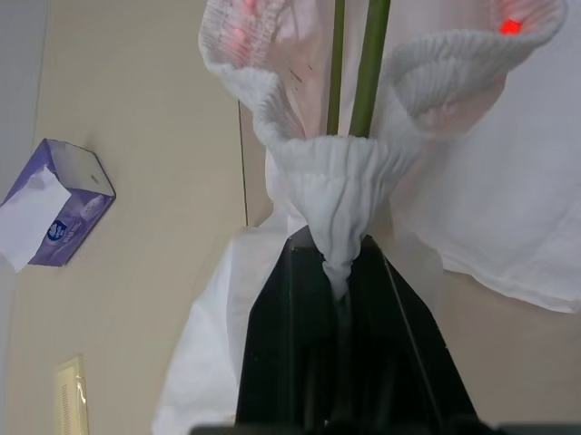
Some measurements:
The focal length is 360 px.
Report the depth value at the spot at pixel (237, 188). 312 mm
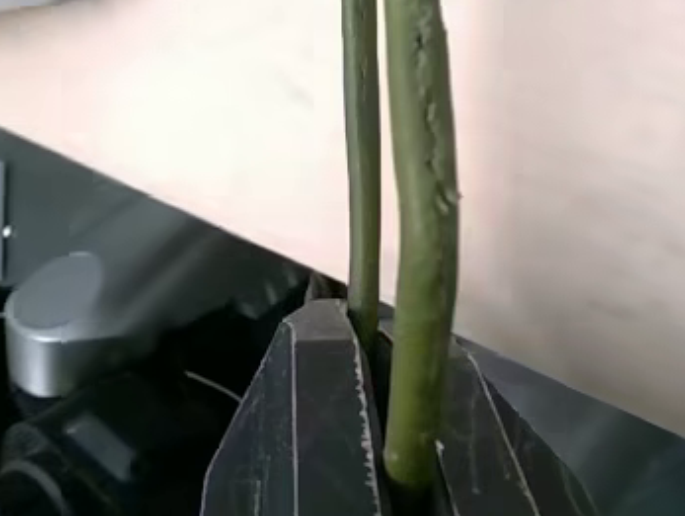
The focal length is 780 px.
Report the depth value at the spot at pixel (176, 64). 164 mm
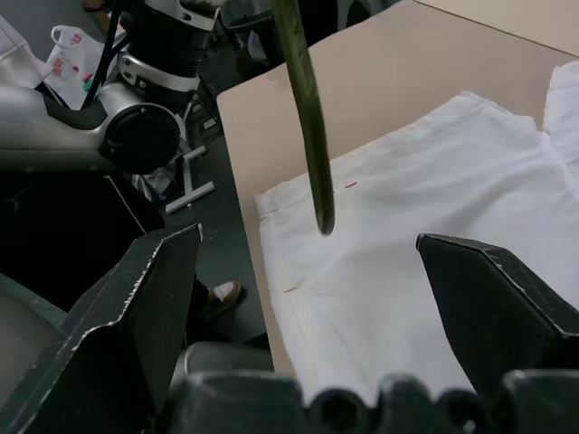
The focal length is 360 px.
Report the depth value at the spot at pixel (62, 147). 286 mm
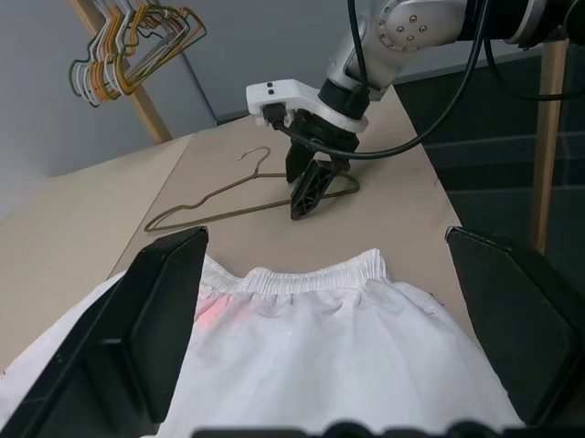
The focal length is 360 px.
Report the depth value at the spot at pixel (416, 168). 370 mm
